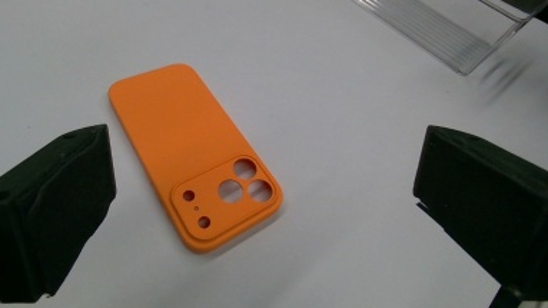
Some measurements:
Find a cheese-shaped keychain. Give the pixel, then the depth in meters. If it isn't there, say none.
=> none
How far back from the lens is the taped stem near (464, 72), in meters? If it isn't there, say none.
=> none
Where in the image do you see the flat orange silicone phone case, and how far from the camera (in meters)? If it isn't there, say none.
=> (192, 154), 0.22 m
